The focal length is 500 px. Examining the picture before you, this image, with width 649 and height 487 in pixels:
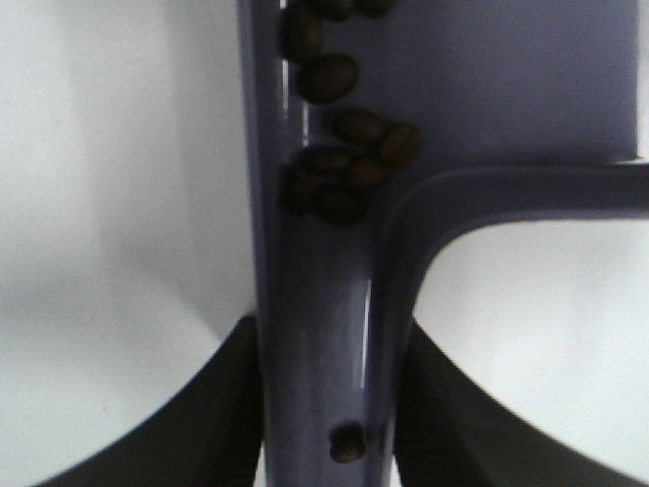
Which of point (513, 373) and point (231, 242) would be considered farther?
point (513, 373)

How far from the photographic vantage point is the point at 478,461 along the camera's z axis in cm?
6.4

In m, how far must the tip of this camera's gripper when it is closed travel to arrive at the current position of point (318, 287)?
0.019

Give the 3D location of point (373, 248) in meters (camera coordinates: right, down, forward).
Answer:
(0.011, 0.006, 0.110)

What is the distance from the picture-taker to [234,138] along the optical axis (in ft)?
0.327

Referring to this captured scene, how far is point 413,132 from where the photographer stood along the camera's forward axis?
0.320 feet

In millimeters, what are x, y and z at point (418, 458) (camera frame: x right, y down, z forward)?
(17, 42, 90)

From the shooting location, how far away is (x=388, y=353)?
11.2cm

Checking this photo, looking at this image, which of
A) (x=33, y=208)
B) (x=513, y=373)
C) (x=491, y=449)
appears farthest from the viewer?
(x=513, y=373)

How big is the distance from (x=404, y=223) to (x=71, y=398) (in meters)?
0.087

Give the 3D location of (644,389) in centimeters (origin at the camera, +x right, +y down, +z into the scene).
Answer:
(10.1, 5.3, 15.8)

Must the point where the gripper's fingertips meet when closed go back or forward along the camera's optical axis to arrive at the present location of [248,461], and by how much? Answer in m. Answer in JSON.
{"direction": "back", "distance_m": 0.023}

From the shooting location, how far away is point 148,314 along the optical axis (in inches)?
4.42

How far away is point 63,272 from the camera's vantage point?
105 millimetres

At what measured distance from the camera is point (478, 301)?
128mm

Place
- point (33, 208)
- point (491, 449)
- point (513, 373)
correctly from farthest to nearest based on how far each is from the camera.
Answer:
point (513, 373) → point (33, 208) → point (491, 449)

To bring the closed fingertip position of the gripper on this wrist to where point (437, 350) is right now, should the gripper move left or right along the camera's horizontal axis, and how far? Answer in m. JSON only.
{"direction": "right", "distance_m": 0.023}

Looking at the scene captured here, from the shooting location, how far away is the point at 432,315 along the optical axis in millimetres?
129

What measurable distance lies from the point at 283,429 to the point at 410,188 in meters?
0.068

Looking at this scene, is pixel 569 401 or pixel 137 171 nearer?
pixel 137 171

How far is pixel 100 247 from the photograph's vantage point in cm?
10.4

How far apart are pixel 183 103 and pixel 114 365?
0.063 m

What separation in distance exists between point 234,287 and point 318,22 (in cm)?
6.1

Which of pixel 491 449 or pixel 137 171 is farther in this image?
pixel 137 171

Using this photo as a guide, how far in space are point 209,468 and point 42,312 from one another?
6.5cm

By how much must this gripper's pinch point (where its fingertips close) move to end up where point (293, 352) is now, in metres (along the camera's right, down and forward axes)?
(-0.007, -0.001, -0.004)
